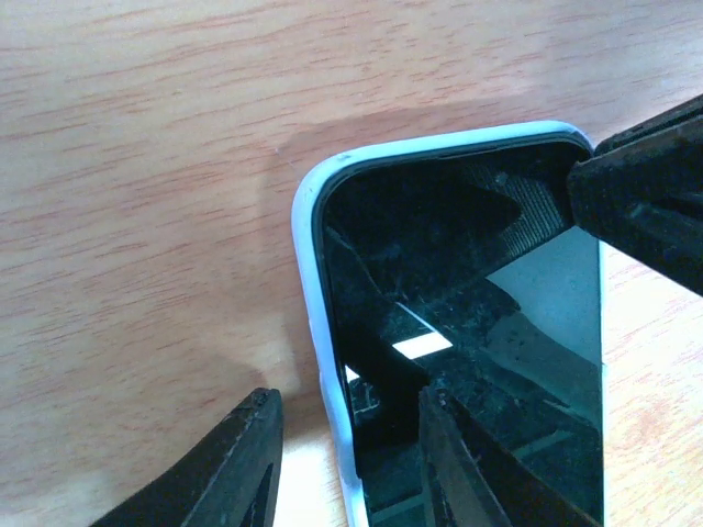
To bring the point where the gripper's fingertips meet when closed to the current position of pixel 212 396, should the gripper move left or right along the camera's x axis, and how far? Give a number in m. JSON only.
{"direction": "left", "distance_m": 0.030}

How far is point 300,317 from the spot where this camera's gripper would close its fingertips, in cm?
2.4

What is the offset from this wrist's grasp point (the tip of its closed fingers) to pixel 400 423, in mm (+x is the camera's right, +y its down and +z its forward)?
(11, 3, 2)

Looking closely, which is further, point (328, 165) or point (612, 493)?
point (612, 493)

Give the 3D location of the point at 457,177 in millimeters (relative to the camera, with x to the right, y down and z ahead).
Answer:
(23, -18, 92)

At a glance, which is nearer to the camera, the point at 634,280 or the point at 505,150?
the point at 505,150

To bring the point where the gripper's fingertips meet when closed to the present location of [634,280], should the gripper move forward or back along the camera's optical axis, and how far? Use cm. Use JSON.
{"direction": "forward", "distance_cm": 3.5}

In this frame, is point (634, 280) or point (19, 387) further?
point (634, 280)

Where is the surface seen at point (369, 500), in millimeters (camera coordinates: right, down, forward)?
(5, 55, 98)

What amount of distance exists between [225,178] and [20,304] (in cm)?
4.4

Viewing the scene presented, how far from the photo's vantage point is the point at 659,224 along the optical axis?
84mm

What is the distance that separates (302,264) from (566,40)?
3.45 inches

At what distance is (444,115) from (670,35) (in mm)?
75

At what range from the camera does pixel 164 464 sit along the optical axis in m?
0.09

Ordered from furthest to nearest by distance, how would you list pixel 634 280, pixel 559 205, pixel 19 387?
1. pixel 634 280
2. pixel 559 205
3. pixel 19 387

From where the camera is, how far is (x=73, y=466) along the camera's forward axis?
3.39 inches

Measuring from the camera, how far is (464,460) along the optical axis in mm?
65

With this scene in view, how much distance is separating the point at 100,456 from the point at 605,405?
0.465 feet

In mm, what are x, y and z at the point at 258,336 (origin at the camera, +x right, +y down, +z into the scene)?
(-20, 17, 94)

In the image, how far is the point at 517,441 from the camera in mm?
111

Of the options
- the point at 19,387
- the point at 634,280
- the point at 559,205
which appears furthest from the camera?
the point at 634,280

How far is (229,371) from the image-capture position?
93 mm

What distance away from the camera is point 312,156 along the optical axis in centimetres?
9.1

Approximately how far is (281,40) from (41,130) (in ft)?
0.15

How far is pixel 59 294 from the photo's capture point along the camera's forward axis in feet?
0.26

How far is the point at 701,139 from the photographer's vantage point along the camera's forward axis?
0.215ft
